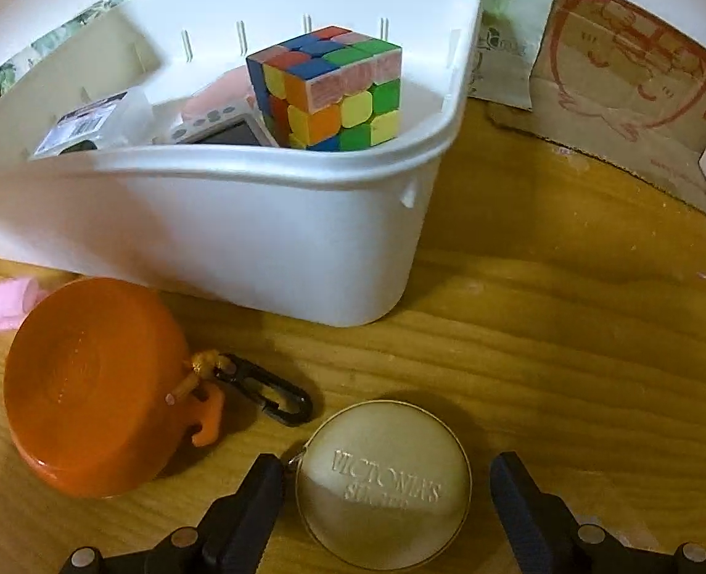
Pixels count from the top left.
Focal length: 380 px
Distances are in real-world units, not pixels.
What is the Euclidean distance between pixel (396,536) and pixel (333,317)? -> ~72 mm
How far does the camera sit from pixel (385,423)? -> ~104 mm
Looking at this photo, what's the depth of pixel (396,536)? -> ~87 mm
